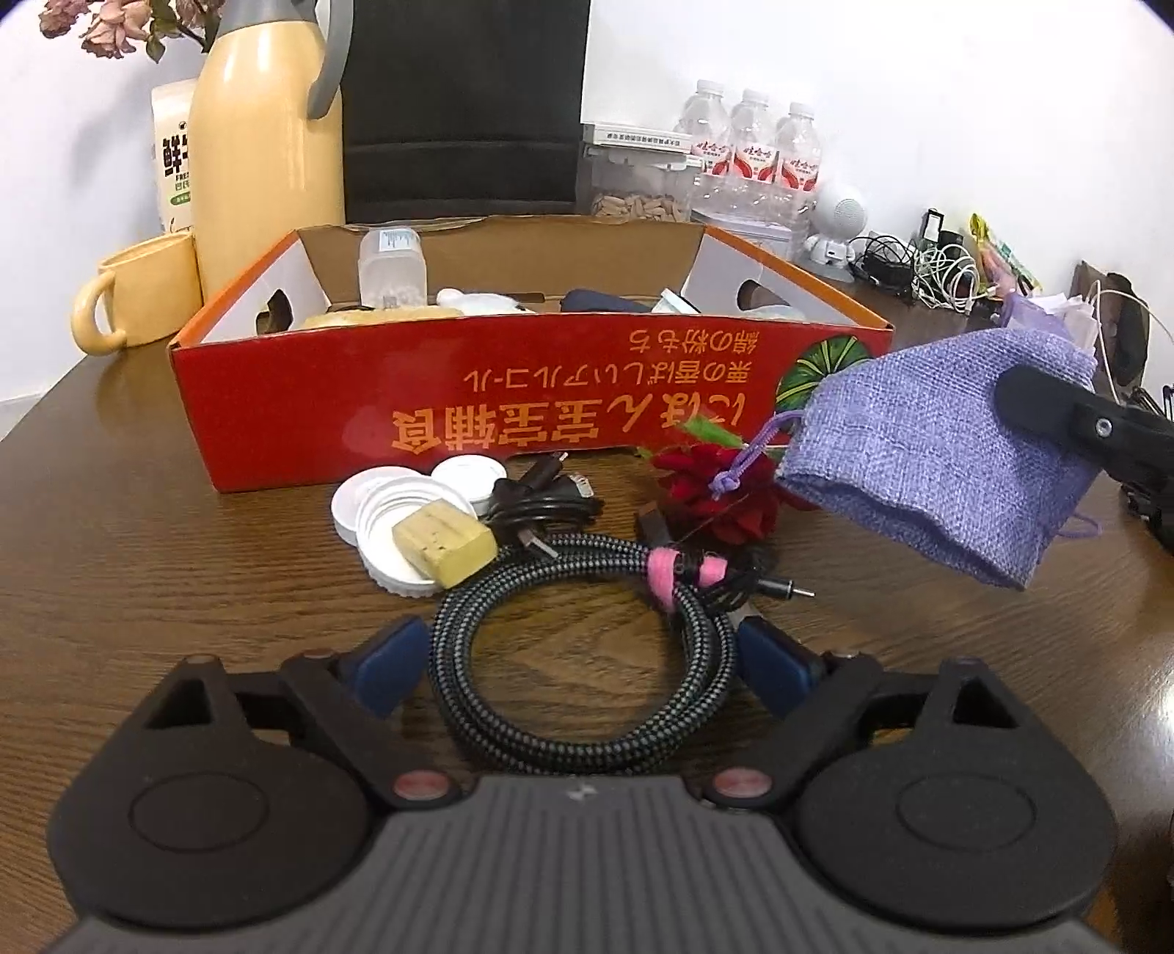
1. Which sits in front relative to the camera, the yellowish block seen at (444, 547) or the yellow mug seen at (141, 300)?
The yellowish block.
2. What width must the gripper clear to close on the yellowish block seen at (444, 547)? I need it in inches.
1.0 inches.
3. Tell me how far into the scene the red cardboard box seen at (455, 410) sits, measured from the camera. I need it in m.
0.207 metres.
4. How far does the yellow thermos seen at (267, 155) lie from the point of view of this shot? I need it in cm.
30.4 centimetres.
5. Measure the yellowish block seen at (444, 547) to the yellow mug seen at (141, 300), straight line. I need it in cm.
39.2 centimetres.
